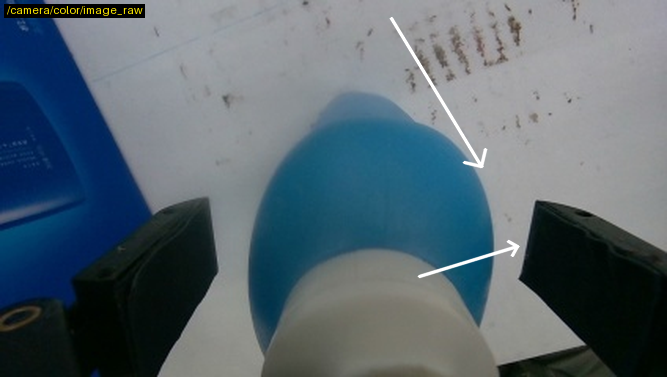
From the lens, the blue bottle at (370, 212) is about 7.8 cm away.
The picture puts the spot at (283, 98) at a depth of 21.8 cm.
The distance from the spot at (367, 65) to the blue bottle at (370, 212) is 15.5 cm.
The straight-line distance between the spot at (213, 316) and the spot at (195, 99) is 16.5 cm.
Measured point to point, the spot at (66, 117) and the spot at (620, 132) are 33.6 cm apart.
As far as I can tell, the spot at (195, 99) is 22.0 cm from the camera.
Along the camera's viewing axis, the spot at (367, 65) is 21.0 cm out.
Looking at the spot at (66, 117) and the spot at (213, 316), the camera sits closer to the spot at (66, 117).
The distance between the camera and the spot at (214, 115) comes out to 22.2 cm.
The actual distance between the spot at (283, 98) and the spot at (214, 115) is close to 4.7 cm.
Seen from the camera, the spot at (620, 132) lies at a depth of 21.5 cm.
